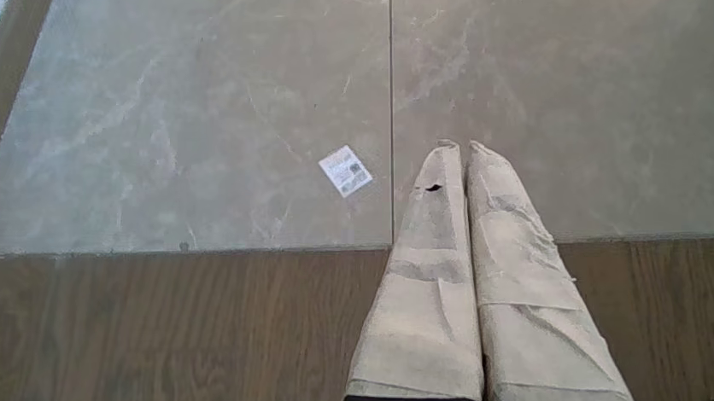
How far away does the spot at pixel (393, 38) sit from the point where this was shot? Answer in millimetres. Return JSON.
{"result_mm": 920}

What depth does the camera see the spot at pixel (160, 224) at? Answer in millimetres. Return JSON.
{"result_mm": 796}

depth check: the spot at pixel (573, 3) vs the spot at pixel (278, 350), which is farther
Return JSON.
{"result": "spot at pixel (573, 3)"}

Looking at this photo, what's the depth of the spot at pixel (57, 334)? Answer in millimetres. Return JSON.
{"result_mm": 742}

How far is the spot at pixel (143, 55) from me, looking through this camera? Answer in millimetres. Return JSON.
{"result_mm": 944}

